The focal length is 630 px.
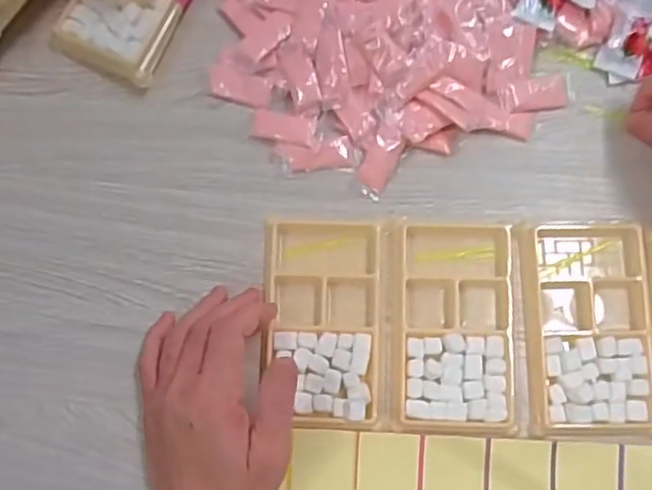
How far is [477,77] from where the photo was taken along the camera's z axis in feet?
1.438

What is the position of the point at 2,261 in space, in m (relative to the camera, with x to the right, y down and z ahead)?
(-0.215, 0.012, 0.412)

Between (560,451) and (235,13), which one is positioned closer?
(560,451)

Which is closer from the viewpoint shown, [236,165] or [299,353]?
[299,353]

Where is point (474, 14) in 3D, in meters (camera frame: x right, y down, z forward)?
(0.097, -0.150, 0.439)

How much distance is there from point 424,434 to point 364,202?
0.155 metres

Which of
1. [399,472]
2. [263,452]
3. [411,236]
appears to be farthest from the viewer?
[411,236]

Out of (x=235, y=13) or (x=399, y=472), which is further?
(x=235, y=13)

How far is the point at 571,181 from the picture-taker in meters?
0.434

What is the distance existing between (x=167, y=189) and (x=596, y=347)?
296 millimetres

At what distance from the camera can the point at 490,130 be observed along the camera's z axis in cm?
43.4

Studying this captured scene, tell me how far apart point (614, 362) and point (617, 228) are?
8.8 centimetres

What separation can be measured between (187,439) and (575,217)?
286 mm

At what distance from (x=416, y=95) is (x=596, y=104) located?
4.93 inches

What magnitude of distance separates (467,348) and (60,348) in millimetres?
258

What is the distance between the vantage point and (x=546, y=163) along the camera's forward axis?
0.436m

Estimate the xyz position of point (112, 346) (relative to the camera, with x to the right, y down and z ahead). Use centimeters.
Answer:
(-13.6, 6.5, 39.1)

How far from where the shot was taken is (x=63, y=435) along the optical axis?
379 millimetres

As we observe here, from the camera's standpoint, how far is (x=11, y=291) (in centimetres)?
40.5

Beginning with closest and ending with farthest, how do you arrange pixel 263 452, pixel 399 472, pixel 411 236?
1. pixel 263 452
2. pixel 399 472
3. pixel 411 236

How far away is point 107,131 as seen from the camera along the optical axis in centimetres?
43.8

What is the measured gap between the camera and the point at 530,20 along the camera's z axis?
0.440 metres

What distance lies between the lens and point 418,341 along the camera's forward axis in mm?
386
